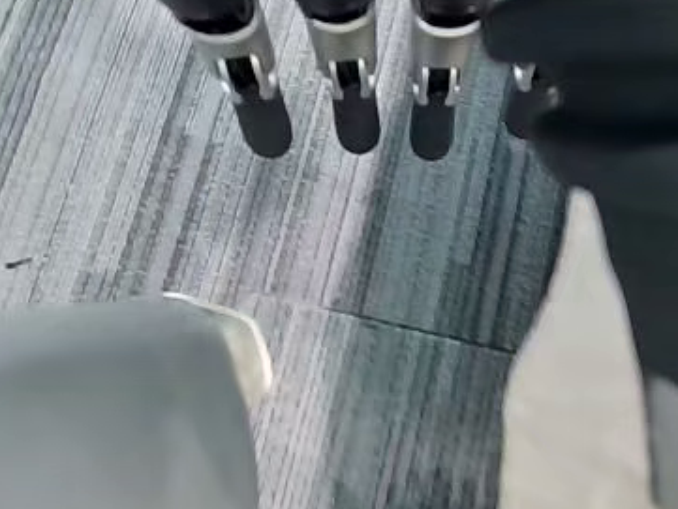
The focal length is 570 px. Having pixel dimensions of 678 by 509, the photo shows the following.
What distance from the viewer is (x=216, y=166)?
0.494 m

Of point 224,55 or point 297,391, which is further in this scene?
point 297,391

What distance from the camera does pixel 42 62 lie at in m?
0.464

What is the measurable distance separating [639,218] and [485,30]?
2.9 centimetres

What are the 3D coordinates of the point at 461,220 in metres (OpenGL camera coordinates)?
(0.120, 0.033, -0.547)

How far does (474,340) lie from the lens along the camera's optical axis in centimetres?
54.8

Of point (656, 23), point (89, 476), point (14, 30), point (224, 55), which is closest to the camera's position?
point (656, 23)

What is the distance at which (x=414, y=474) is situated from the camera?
532mm

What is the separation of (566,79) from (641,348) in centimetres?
3.6

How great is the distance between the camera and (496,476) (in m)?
0.551

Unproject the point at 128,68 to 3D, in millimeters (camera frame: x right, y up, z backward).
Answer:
(-174, 156, -479)

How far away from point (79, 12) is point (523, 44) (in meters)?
0.503

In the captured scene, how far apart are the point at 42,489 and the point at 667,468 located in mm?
164

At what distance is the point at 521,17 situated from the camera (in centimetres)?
6.0

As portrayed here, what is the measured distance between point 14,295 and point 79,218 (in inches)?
2.84

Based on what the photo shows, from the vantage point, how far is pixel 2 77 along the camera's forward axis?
45.8cm

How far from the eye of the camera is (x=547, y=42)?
58 millimetres

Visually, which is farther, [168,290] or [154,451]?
[168,290]

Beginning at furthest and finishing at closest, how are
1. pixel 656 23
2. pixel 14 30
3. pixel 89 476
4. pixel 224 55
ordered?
pixel 14 30 > pixel 89 476 > pixel 224 55 > pixel 656 23

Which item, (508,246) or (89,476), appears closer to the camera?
(89,476)

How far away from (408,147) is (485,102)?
10.0 centimetres

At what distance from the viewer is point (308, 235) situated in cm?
51.1

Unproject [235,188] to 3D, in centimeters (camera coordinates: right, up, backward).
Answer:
(-8.8, 5.8, -49.7)
